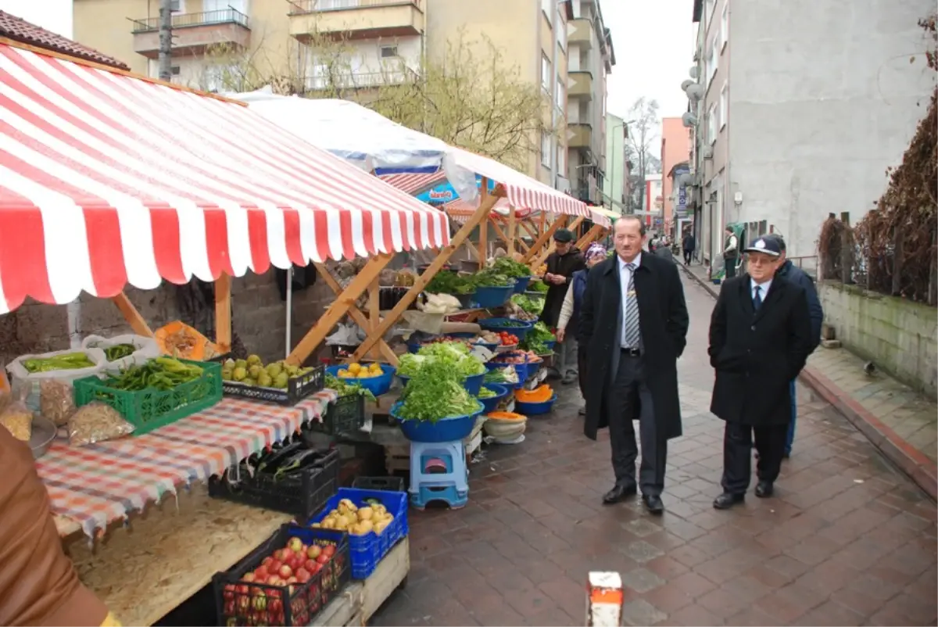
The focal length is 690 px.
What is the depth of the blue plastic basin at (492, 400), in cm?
670.3
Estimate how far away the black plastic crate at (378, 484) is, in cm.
452.3
